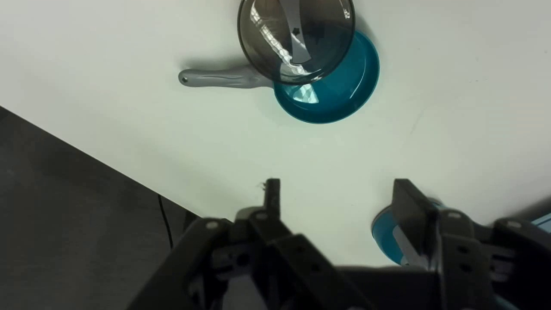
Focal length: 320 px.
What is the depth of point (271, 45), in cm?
31.6
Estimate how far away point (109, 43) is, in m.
0.33
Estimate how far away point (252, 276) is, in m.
0.12
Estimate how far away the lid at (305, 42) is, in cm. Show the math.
True size ≈ 11.2 cm
Edge pixels: (240, 42), (351, 42)
Size in pixels = 351 - 240 = 111 px
Distance = focal length × true size / size in pixels = 320 × 11.2 / 111 = 32.3 cm
